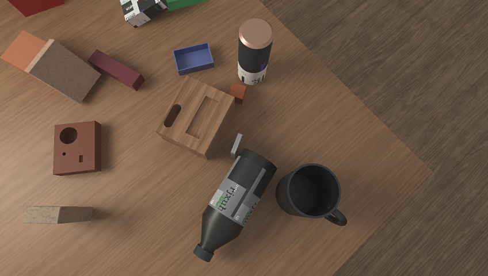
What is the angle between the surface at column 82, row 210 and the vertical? about 0 degrees
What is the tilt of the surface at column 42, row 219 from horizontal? about 1 degree
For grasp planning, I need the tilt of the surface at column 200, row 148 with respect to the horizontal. about 1 degree
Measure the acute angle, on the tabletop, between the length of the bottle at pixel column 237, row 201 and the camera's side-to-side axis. about 59 degrees
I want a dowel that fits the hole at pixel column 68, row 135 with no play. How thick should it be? about 1.2 inches
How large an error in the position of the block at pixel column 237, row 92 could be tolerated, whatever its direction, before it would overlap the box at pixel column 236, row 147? about 2.7 inches
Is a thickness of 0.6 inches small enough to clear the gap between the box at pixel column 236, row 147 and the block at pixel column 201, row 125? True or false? true
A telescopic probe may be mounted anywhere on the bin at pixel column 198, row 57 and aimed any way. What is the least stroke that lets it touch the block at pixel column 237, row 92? about 2.2 inches
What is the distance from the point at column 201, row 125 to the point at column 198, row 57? about 6.5 inches
